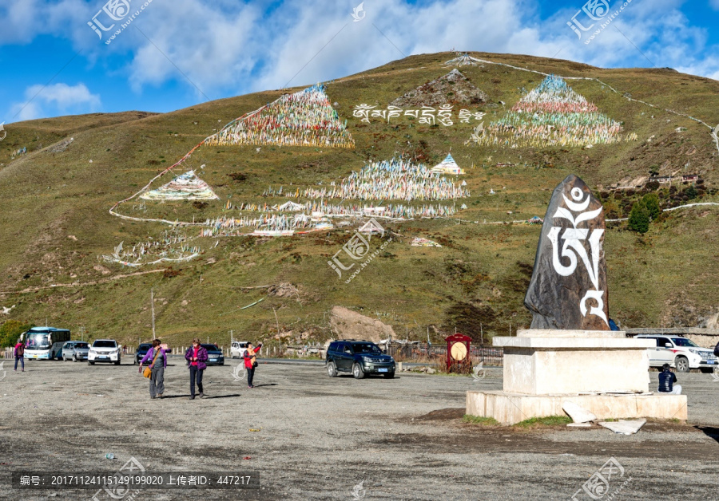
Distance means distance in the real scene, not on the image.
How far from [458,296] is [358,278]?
925 centimetres

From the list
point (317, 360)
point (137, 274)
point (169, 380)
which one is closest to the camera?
point (169, 380)

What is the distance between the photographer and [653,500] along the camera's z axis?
26.5 ft

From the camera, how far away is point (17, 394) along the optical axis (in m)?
22.7

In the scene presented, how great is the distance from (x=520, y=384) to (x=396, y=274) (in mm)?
52635

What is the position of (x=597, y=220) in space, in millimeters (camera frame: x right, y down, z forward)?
(5147, -649, 15523)

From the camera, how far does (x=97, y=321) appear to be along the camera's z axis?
68.1 meters

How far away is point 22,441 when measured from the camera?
41.2 ft

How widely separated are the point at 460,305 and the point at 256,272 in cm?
2001

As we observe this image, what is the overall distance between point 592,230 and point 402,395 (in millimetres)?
10143

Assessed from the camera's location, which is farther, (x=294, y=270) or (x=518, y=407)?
(x=294, y=270)

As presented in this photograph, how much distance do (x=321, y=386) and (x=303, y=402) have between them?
687 cm

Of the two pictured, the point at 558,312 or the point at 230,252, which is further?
the point at 230,252

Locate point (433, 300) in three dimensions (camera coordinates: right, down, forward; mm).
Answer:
(6507, 4397, 63125)

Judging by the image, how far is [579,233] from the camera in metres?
15.2

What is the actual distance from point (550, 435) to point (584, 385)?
1957 mm

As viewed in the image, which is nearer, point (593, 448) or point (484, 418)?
point (593, 448)

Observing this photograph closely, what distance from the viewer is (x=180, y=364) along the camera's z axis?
44.3 metres

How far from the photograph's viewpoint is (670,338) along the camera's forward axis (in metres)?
35.9

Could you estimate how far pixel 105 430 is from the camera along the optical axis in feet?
46.7

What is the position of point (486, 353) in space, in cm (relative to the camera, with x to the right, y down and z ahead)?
(742, 607, 4203)

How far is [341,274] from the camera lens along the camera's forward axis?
2633 inches

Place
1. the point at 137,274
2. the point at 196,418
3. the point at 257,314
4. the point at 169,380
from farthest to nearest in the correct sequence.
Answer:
1. the point at 137,274
2. the point at 257,314
3. the point at 169,380
4. the point at 196,418
